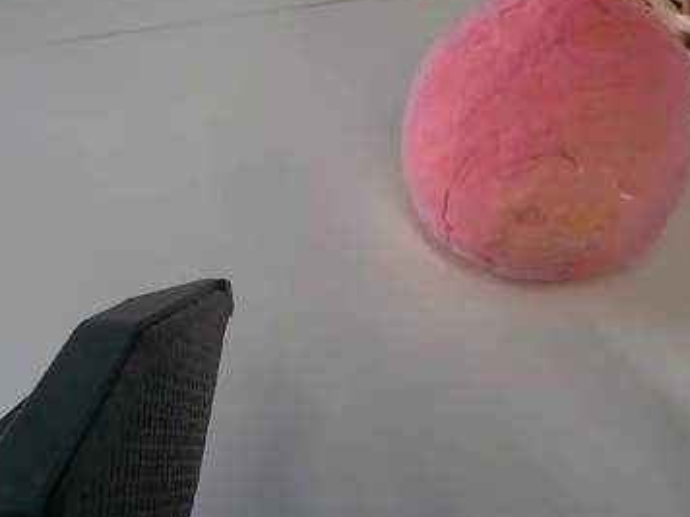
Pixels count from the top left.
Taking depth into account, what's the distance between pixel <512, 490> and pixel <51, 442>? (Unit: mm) ~94 mm.
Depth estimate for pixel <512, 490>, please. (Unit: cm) ~13.6 cm.
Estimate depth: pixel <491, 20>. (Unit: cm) ~15.8 cm.
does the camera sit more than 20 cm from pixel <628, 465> Nope.
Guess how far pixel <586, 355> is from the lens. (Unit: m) ~0.160 m.
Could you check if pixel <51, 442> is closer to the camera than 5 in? Yep.
